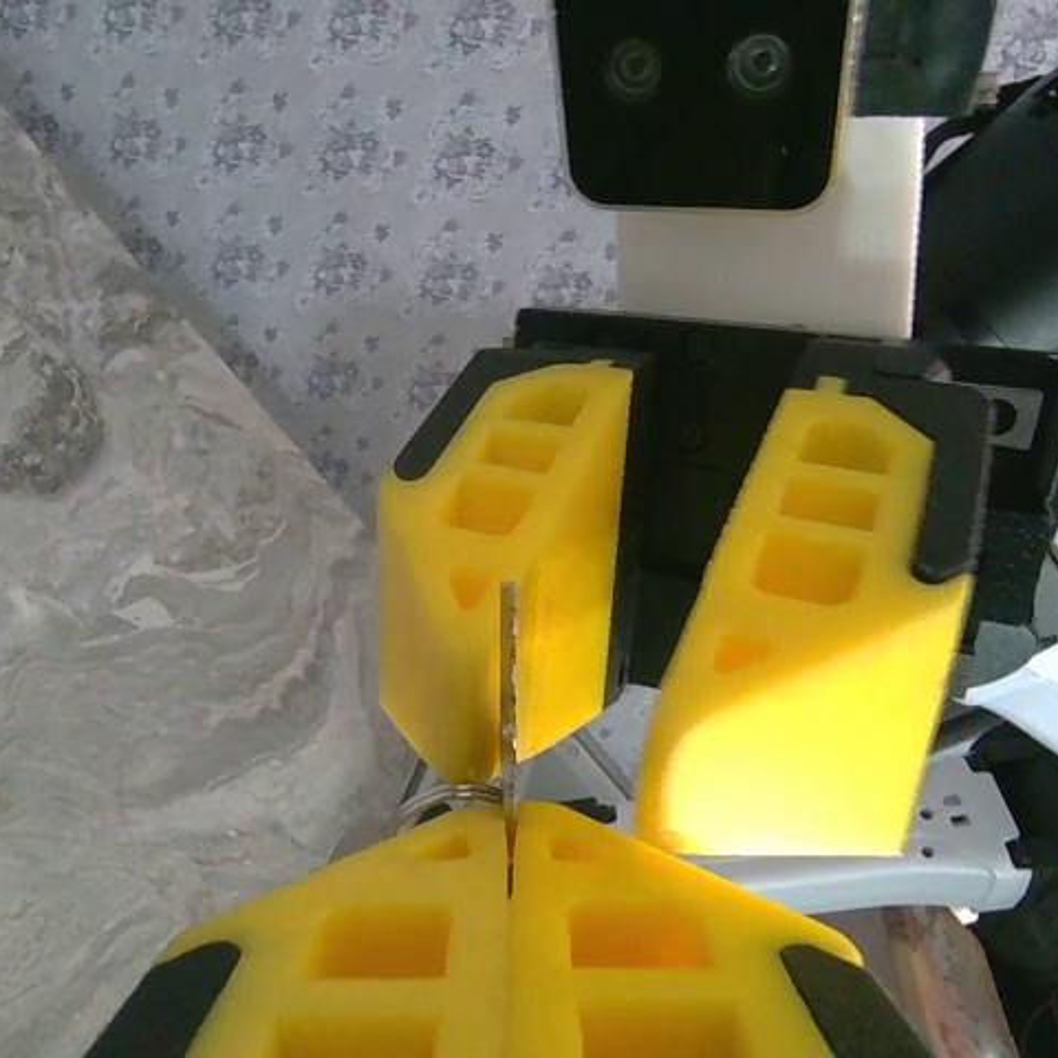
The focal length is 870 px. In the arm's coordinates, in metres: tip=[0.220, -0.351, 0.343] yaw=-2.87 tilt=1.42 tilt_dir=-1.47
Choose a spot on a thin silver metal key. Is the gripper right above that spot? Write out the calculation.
Thin silver metal key: pixel (508, 662)
Going straight down, the gripper lands at: (507, 855)
Gap right in the image ≈ -0.015 m
Gap up in the image ≈ 0.010 m
Image right, in the arm's axes = (cos(yaw), sin(yaw)) = (cos(-2.87), sin(-2.87)) = (-0.963, -0.268)
Image up, in the arm's axes = (-sin(yaw), cos(yaw)) = (0.268, -0.963)
Move = gap right × image right + gap up × image up = -0.015 × (-0.963, -0.268) + 0.010 × (0.268, -0.963) = (0.017, -0.006) m
New position = tip + move = (0.220, -0.351) + (0.017, -0.006) = (0.237, -0.357) m
Distance to move = √(0.017² + (-0.006)²) = 0.018 m
Lined up (within 0.02 m)? 0.018 < 0.02, so yes
